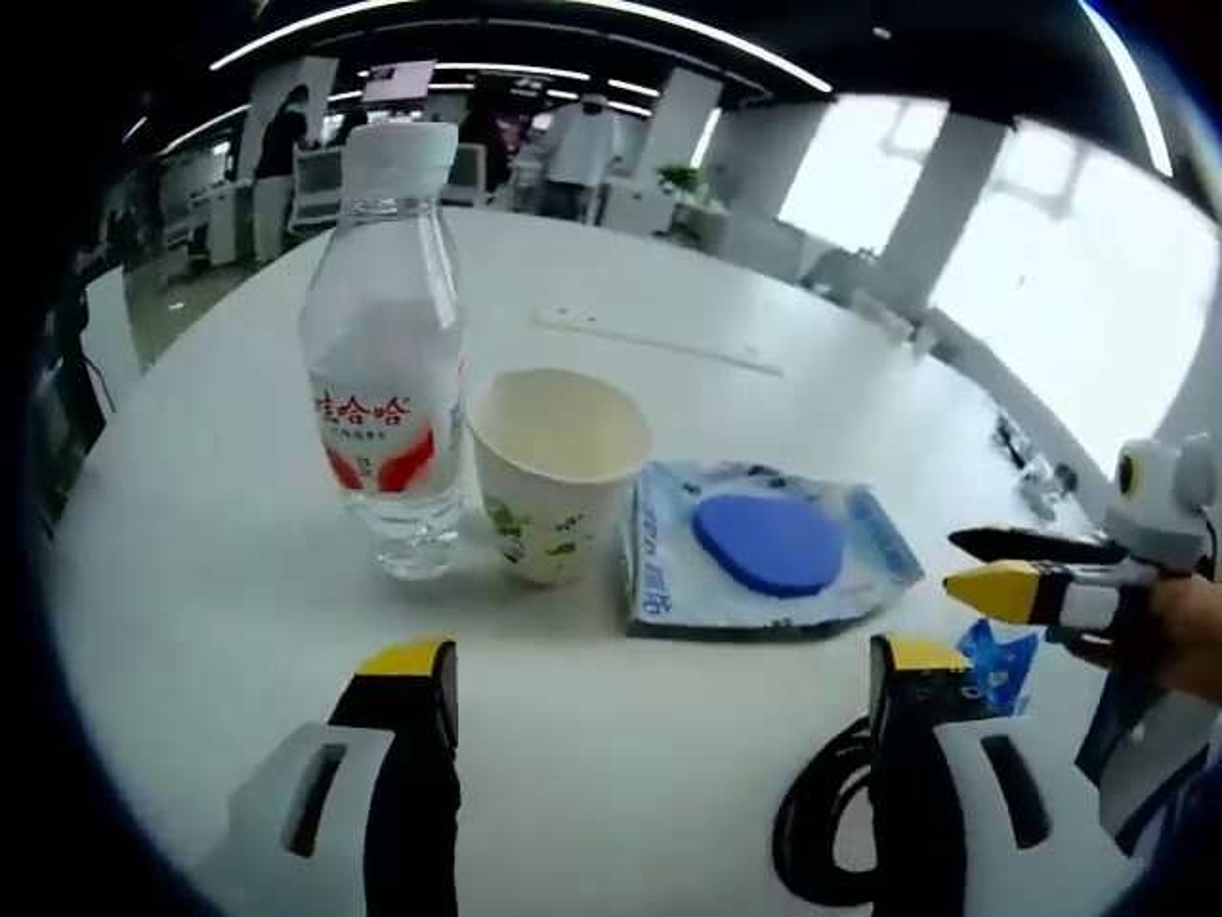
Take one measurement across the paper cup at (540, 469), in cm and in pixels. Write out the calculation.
Real size ≈ 8.3 cm
Edge pixels: (499, 548), (588, 377)
Size in the image = √((588 − 499)² + (548 − 377)²) = 193 px
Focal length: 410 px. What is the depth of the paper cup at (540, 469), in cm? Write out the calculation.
Distance = focal length × real size / size in the image = 410 × 8.3 / 193 = 17.6 cm
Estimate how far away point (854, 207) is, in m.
2.632
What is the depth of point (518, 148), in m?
2.245
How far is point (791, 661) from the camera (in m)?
0.192
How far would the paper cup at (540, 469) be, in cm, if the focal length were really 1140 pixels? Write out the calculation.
Distance = focal length × real size / size in the image = 1140 × 8.3 / 193 = 49.0 cm
